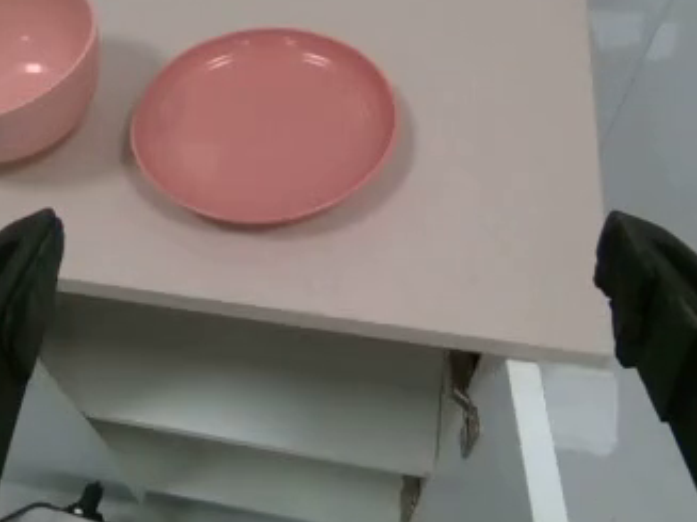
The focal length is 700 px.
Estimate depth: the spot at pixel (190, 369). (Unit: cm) about 74.2 cm
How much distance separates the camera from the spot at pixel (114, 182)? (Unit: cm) about 42.9 cm
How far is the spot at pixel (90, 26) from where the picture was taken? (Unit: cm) about 41.0 cm
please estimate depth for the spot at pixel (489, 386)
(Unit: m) about 0.424 m
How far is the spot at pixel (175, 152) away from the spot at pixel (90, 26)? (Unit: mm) about 93 mm
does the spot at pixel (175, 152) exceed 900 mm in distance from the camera no
